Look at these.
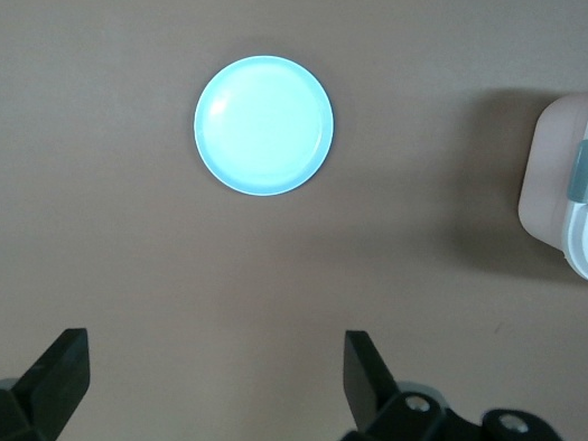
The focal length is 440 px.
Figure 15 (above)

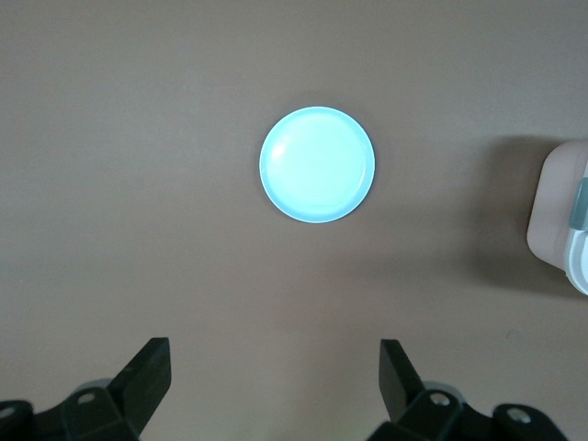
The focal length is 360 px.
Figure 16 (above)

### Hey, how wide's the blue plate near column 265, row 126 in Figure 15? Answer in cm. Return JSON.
{"value_cm": 18.7}

